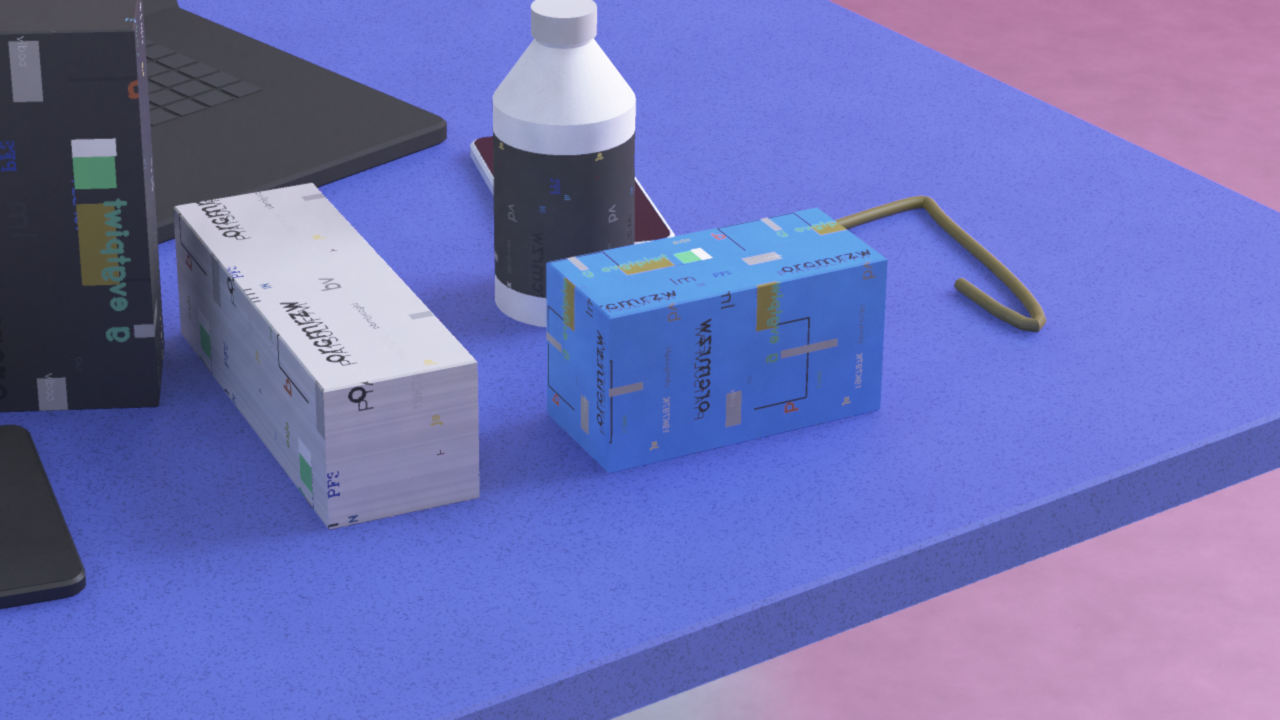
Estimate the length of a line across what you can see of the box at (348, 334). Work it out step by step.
Physical span ≈ 9.5 cm
Edges: (243, 414), (409, 289)
Span in the image = sqrt((409 - 243)^2 + (414 - 289)^2) = 208 px
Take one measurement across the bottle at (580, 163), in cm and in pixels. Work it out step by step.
Physical span ≈ 6.5 cm
Edges: (493, 163), (634, 163)
Span in the image = 634 - 493 = 141 px
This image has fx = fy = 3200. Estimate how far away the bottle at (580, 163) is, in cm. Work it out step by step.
Distance from the camera = focal length * physical span / span in the image = 3200 * 6.5 / 141 = 147.5 cm
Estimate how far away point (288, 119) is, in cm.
168.4
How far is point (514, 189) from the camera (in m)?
1.47
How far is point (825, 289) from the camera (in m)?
1.38
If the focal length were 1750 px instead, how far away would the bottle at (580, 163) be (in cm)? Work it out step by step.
Distance from the camera = focal length * physical span / span in the image = 1750 * 6.5 / 141 = 80.7 cm
